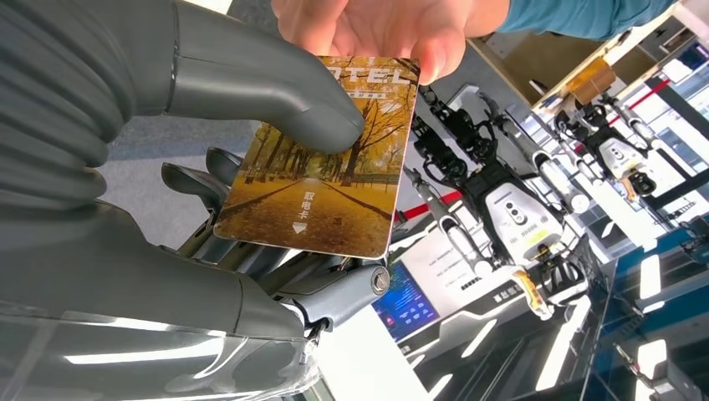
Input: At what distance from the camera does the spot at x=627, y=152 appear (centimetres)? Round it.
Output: 331 cm.
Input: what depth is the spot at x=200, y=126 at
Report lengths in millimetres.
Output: 1767 mm.
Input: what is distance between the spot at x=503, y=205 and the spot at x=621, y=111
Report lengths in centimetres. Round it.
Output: 262 cm.
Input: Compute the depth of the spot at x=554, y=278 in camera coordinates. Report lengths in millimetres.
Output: 1799 mm.
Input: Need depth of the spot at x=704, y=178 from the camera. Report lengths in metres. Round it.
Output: 4.46 m.
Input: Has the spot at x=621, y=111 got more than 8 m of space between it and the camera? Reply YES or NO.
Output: NO.
